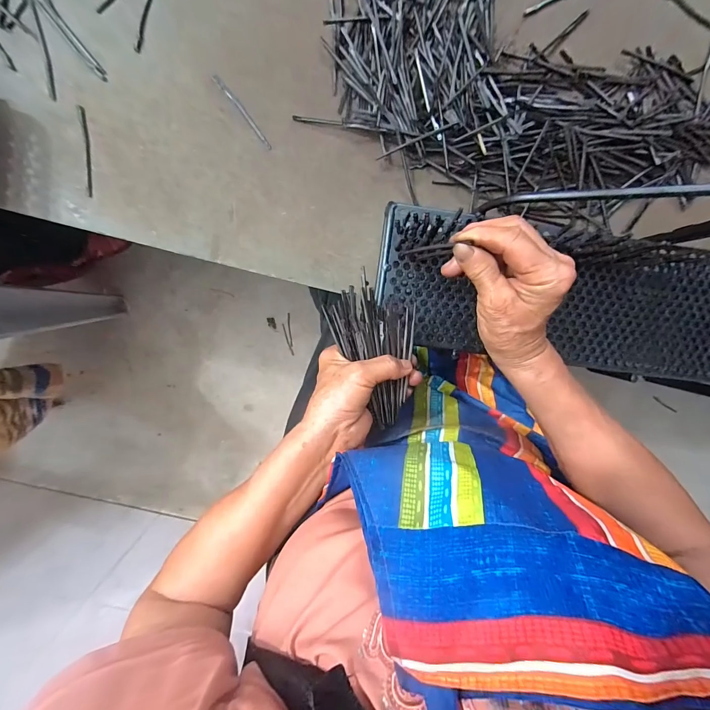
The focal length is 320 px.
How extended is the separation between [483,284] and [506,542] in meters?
0.176

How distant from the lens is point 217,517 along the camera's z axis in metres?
0.287

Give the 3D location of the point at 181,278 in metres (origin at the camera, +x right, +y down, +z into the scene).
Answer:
(-0.498, -0.220, 0.930)

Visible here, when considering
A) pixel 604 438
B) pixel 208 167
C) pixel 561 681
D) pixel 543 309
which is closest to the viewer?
pixel 561 681

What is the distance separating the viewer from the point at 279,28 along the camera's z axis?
37.2cm

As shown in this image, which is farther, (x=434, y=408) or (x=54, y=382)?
(x=54, y=382)

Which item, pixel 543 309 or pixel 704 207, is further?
pixel 704 207

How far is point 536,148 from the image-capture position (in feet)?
1.260

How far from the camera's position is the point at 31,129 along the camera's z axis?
373 millimetres

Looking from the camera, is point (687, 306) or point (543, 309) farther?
point (687, 306)

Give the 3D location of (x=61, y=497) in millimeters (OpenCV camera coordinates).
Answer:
(-893, 434, 984)

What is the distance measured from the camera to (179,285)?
3.062ft

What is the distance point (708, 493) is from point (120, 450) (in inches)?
78.01

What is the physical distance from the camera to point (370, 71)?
1.235 feet

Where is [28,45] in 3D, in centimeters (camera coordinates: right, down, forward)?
(-36.4, -34.5, 36.0)

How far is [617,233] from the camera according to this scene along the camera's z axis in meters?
0.428

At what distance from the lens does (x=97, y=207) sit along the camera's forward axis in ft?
1.283

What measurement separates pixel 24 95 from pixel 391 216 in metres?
0.441

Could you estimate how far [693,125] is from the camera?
39.3 cm

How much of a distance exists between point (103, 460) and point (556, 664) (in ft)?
4.237

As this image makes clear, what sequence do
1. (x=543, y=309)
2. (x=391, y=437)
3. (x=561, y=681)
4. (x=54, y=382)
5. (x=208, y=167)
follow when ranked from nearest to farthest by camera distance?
1. (x=561, y=681)
2. (x=543, y=309)
3. (x=391, y=437)
4. (x=208, y=167)
5. (x=54, y=382)

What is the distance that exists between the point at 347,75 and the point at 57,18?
325 millimetres

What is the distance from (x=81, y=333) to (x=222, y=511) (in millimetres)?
896
